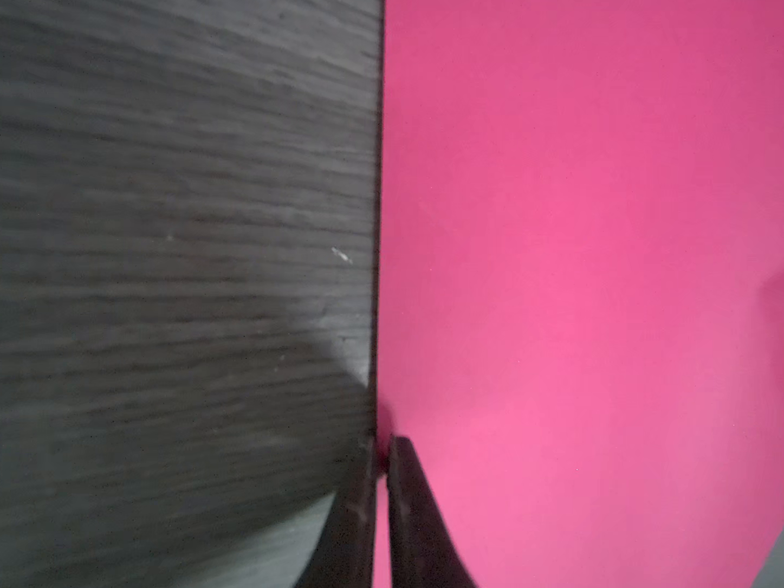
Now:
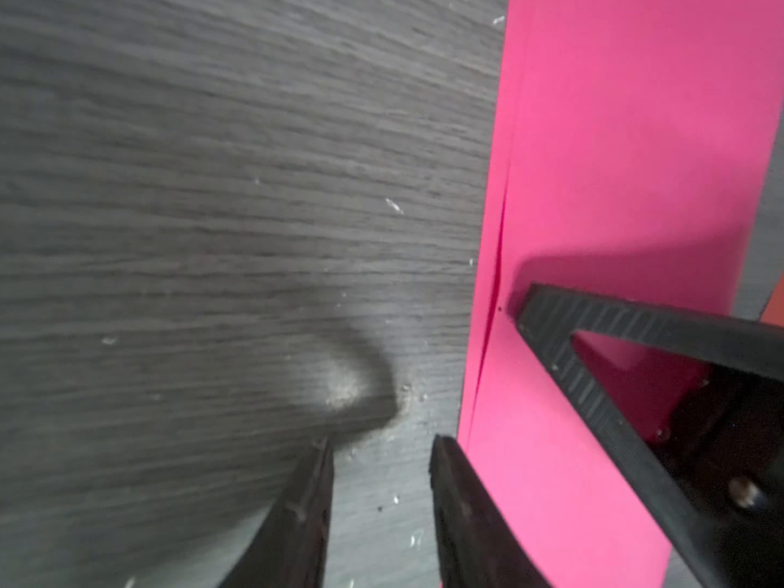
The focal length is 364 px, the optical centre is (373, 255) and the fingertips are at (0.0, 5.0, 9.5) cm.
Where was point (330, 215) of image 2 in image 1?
[265, 271]
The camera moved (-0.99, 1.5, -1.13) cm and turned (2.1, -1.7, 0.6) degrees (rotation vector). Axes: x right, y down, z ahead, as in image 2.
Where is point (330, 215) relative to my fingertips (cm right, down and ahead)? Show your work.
Same point in image 1: (265, 271)
Lens distortion: small
Without the rotation = (265, 271) rotated by (-2.1, 1.7, -0.6) degrees = (277, 285)
Shift in y = 285 - 215 = 70 px
Pixels from centre = 285 - 255 = 30 px
Depth = (focal length · move down - pixels from centre · move ahead) / shift = (364 · 1.5 - 30 · (-1.13)) / 70 = (546 - (-33.9)) / 70 = 579.9 / 70 = 8.3 cm
Right of the camera = (x - centre x) · depth / focal length = (330 - 373) · 8.3 / 364 = -1.0 cm
Down from the camera = (y - centre y) · depth / focal length = (215 - 255) · 8.3 / 364 = -0.9 cm
Offset = (right, down, depth) - fingertips = (-1.0, -0.9, 8.3) - (0.0, 5.0, 9.5) = (-1.0, -5.9, -1.2) cm
Between the fingers? no
